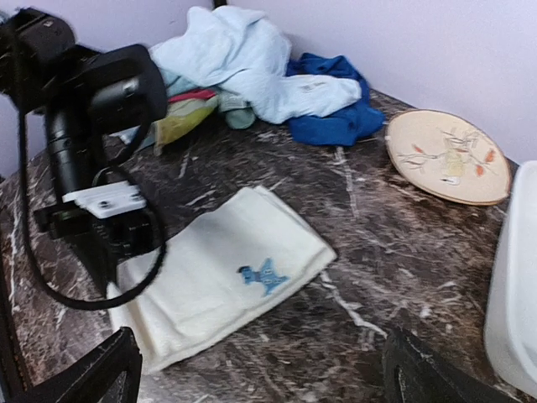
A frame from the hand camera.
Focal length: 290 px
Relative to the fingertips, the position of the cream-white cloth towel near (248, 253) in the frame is higher.
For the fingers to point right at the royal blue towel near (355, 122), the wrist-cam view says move up.
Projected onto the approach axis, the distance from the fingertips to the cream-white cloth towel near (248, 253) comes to 0.18 m.
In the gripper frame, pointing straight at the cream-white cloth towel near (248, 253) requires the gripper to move down.
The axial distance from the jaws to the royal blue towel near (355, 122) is 0.33 m.
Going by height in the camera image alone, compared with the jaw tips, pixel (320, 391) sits lower.
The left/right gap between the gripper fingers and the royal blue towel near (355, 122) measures 0.13 m to the right.
